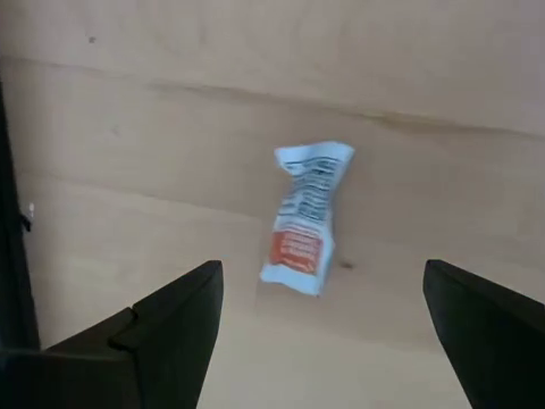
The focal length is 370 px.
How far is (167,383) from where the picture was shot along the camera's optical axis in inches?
2.77

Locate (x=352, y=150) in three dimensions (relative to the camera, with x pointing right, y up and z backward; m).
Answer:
(0.030, 0.020, -0.138)

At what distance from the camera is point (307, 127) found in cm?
14.4

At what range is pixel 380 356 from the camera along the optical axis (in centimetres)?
16.4

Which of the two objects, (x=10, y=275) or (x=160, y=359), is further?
(x=10, y=275)

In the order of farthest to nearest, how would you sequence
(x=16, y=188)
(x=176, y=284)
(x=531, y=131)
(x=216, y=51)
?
(x=16, y=188)
(x=216, y=51)
(x=531, y=131)
(x=176, y=284)

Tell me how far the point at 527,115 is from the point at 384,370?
121 millimetres

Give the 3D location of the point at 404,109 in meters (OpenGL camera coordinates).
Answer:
(0.047, 0.033, -0.128)

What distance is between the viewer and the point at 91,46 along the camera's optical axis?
15.4 cm

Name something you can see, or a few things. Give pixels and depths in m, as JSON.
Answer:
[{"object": "lone packet", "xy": [305, 218], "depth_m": 0.148}]

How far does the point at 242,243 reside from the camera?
168mm

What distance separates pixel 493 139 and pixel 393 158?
3.4 centimetres

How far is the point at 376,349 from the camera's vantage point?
0.16 m

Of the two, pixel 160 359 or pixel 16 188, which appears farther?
pixel 16 188

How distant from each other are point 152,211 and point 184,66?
67 mm

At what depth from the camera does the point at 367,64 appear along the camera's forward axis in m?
0.13

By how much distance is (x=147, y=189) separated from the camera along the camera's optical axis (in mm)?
170

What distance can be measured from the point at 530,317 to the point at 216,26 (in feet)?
0.44
